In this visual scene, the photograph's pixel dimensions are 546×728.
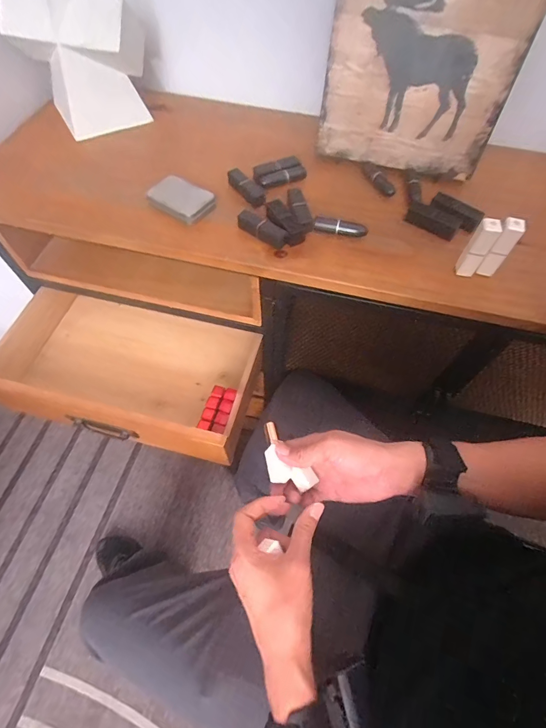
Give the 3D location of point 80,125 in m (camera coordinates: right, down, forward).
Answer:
(-0.335, -0.415, 0.644)

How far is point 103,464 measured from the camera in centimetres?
115.9

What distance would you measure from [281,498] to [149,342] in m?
0.50

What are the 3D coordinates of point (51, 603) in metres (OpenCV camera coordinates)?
(-0.593, 0.642, 0.978)

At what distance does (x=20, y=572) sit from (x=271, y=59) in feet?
4.58

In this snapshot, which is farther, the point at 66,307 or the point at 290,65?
the point at 66,307

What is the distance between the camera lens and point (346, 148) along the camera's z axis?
0.59m

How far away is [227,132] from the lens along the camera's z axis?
25.46 inches

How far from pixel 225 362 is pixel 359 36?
21.94 inches

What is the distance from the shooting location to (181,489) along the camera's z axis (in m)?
1.13

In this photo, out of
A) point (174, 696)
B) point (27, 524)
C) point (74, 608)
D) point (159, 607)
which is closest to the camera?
point (174, 696)

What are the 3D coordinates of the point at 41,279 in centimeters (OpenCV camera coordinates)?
(-44.5, -16.1, 71.1)

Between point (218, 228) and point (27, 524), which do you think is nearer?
point (218, 228)

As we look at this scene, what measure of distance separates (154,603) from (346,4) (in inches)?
33.35

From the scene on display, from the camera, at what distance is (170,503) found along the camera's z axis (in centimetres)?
110.7

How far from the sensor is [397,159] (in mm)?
592

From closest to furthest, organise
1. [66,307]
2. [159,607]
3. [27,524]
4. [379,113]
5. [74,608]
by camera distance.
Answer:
[159,607] → [379,113] → [66,307] → [74,608] → [27,524]

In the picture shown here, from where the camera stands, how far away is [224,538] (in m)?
1.07

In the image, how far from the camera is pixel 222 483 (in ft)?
3.71

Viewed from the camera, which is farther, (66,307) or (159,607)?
(66,307)

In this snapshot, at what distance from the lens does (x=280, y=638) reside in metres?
0.31

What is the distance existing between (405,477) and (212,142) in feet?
2.01

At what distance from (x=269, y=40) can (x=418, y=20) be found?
305mm
